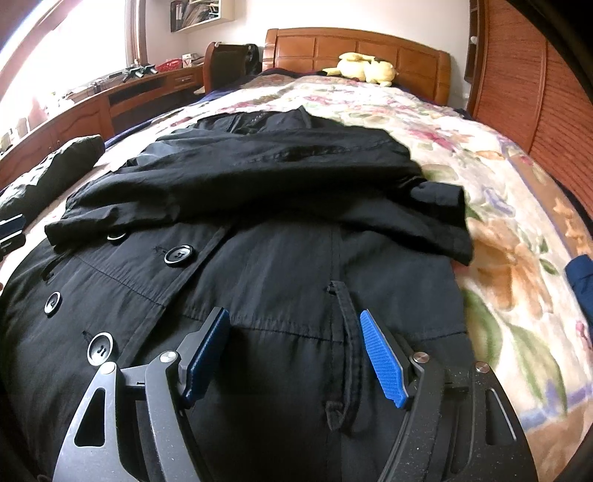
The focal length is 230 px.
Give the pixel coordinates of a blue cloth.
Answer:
(582, 286)

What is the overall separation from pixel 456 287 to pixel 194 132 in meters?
0.430

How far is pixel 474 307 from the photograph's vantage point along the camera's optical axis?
14.0 centimetres

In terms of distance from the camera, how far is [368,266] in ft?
0.507

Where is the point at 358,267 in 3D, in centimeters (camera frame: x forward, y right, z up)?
(15.3, 4.2, -1.1)

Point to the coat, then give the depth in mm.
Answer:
(282, 230), 181 mm

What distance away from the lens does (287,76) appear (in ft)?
3.934

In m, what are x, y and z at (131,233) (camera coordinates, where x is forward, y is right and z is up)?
(0.180, -0.156, 0.017)

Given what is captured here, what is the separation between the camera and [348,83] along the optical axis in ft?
3.571

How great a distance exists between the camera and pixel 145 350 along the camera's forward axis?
9.7cm

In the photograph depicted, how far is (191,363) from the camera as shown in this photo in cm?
6.8

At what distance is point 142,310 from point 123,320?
15mm

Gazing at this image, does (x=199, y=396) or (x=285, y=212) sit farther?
(x=285, y=212)

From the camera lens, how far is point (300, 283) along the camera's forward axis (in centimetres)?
13.9

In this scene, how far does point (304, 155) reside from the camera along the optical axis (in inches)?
8.46

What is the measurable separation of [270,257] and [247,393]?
9.0 cm

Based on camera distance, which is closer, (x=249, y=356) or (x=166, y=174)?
(x=249, y=356)

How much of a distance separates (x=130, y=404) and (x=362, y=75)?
1610mm

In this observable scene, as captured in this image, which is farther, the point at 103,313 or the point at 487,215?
the point at 487,215
